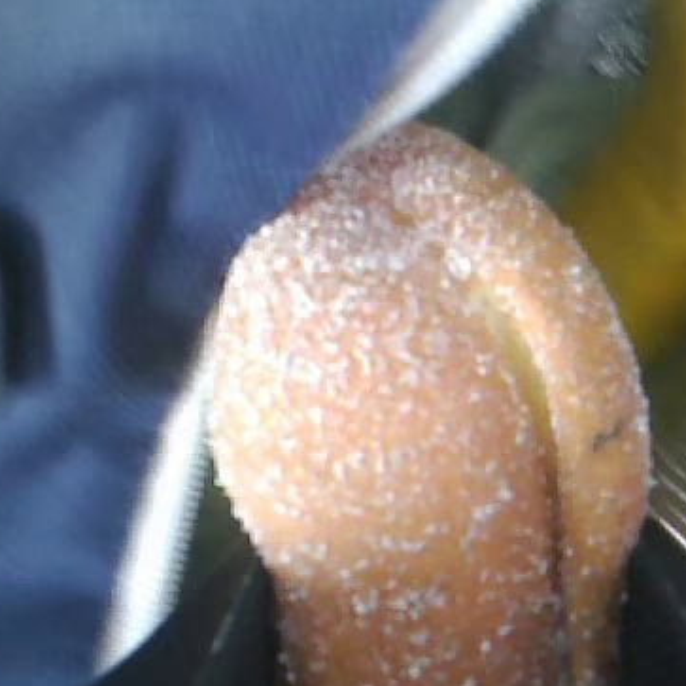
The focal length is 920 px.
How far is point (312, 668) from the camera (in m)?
0.101
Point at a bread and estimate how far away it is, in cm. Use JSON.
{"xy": [429, 518], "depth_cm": 9.5}
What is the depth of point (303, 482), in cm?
9.6
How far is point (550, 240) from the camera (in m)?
0.111
